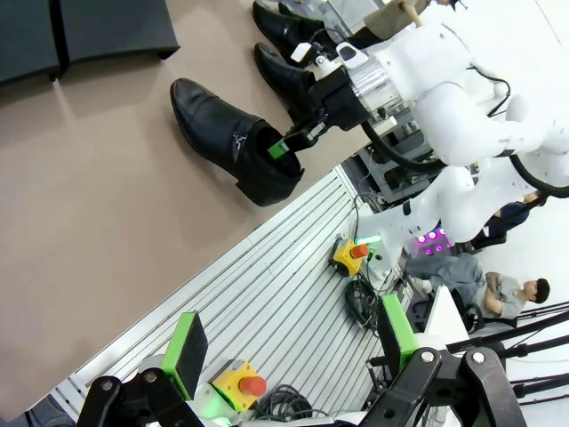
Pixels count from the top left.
Q: Tell me which of point x=71, y=245 and point x=260, y=406 is more distant from the lens.
A: point x=260, y=406
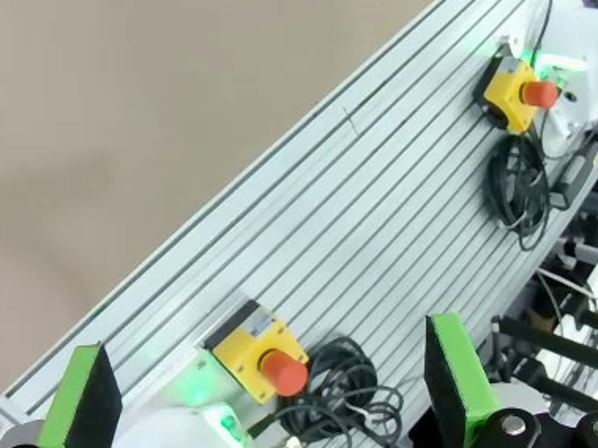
Q: Tell me which of point x=523, y=171 and point x=456, y=19 is more distant from the lens.
A: point x=523, y=171
